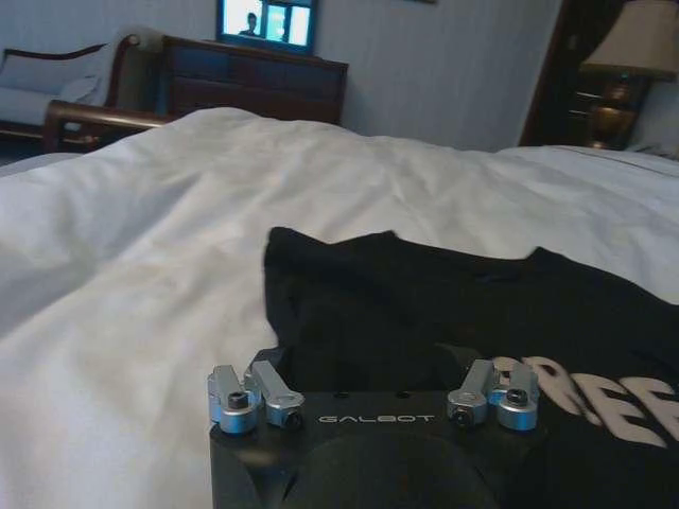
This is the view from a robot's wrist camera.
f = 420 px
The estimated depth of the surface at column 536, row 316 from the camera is 34 cm.
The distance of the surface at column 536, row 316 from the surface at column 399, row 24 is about 328 cm.
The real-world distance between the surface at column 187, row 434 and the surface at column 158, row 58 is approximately 299 cm.
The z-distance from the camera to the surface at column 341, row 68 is 270 cm.
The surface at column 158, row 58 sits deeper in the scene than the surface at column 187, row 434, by 244 cm.
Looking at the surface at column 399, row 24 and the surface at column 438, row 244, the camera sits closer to the surface at column 438, row 244.
